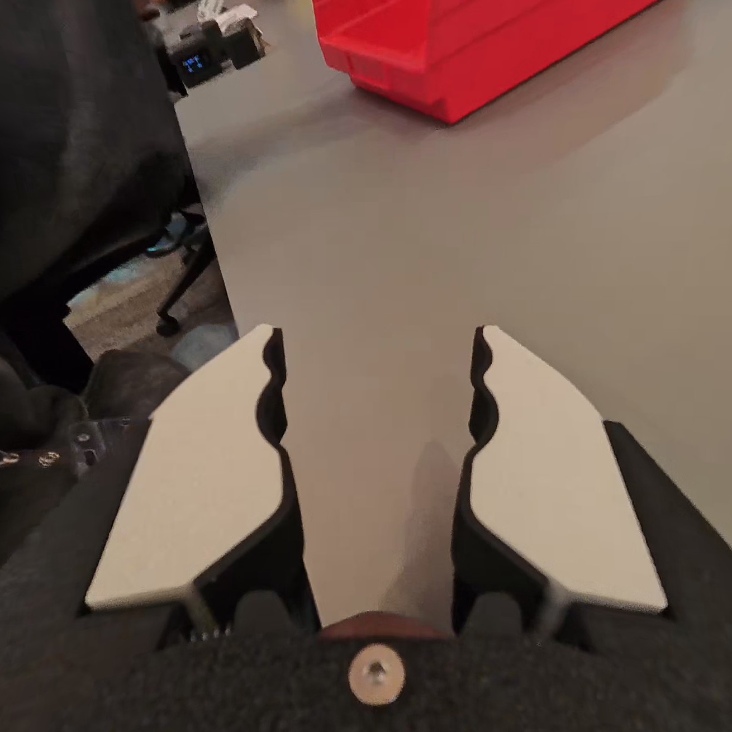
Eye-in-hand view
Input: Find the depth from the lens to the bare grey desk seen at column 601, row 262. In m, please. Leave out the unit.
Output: 0.229
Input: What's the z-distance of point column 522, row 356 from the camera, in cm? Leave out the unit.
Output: 10.9
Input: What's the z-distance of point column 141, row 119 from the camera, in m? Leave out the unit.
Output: 0.379
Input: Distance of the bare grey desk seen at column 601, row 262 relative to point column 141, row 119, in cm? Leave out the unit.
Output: 37.4
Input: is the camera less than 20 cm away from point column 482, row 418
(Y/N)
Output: Y
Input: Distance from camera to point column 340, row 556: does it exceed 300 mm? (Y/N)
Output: N
